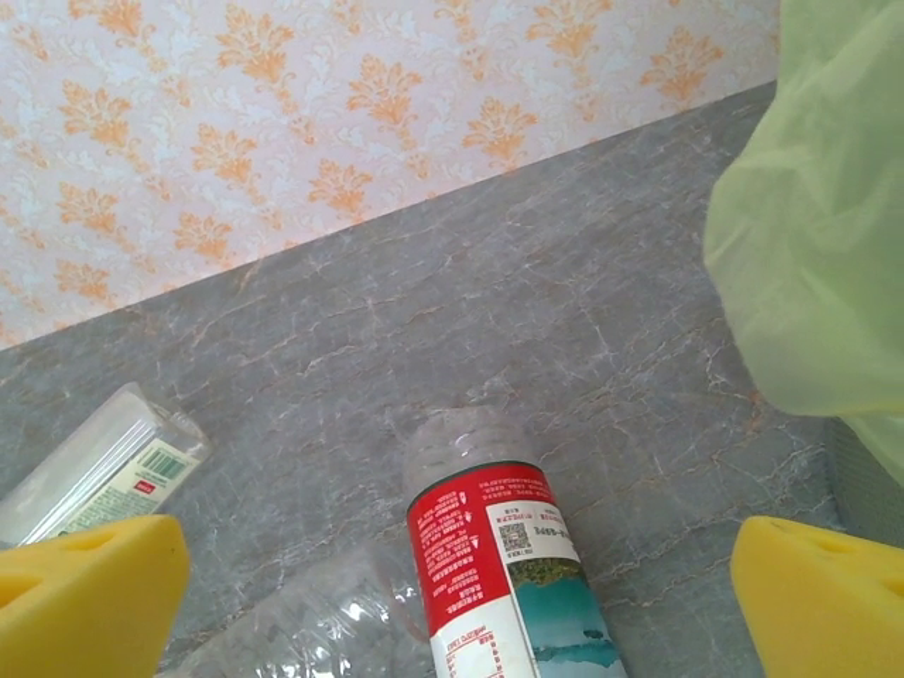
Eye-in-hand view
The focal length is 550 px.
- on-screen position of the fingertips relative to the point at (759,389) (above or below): below
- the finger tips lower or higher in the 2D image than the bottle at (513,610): higher
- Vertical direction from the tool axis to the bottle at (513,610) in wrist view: down
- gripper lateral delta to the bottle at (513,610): 1.9 cm right
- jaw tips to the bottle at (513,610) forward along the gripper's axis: 6.2 cm
